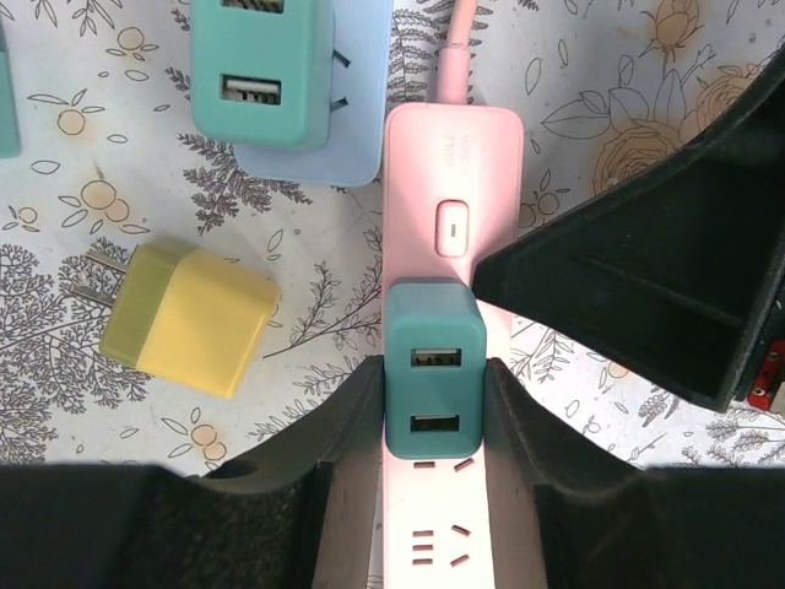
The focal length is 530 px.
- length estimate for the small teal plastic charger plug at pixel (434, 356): 48 mm.
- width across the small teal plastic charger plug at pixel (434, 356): 25 mm.
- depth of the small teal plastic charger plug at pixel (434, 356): 132 mm.
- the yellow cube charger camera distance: 166 mm.
